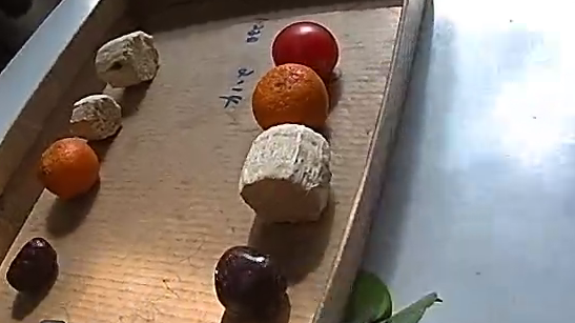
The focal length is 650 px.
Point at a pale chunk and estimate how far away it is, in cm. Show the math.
Location: (286, 170)
Edges: (285, 124), (285, 224)
Size in pixels = 224 - 124 = 100 px
Real size ~ 3.8 cm
Depth = focal length * real size / size in pixels = 650 * 3.8 / 100 = 24.7 cm
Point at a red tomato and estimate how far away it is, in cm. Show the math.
Location: (306, 47)
Edges: (275, 36), (339, 58)
Size in pixels = sqrt((339 - 275)**2 + (58 - 36)**2) = 68 px
Real size ~ 3.1 cm
Depth = focal length * real size / size in pixels = 650 * 3.1 / 68 = 29.6 cm
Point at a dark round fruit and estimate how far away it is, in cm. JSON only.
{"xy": [249, 278], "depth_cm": 22.2}
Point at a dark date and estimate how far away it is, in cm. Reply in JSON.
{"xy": [33, 263], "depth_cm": 29.4}
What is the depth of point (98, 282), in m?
0.284
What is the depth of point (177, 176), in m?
0.305
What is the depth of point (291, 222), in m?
0.253
